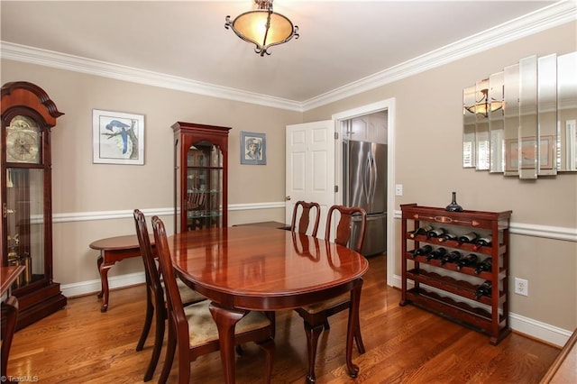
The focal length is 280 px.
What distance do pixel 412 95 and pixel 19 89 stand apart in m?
3.57

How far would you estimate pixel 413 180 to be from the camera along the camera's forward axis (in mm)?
2959

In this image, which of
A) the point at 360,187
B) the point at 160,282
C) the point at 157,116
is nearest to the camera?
the point at 160,282

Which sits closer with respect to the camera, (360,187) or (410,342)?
(410,342)

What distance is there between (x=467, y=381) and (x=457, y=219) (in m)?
1.14

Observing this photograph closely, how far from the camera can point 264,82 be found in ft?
11.6

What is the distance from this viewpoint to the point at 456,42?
8.26ft

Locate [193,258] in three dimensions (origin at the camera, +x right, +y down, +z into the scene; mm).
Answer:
(-557, 388, 1645)

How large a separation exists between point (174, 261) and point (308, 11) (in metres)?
1.96

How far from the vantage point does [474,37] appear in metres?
2.41

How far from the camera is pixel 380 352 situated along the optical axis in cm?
198

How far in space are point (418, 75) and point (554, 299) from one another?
2.24m

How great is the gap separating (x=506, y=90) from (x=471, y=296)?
167 cm

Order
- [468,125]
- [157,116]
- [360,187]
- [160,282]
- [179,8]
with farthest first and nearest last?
1. [360,187]
2. [157,116]
3. [468,125]
4. [179,8]
5. [160,282]

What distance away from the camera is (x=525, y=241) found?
7.25 ft

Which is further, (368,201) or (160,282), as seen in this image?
(368,201)

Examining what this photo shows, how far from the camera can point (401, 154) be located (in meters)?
3.06

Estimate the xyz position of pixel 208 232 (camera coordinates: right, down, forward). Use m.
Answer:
(-0.71, 0.36, 2.49)

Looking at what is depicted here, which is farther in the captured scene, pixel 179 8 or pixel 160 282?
pixel 179 8

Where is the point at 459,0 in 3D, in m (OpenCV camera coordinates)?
(1.18, -1.33, 1.95)

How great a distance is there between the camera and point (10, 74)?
261 cm

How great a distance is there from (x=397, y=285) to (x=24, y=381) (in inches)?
124

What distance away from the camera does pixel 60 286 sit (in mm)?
2848
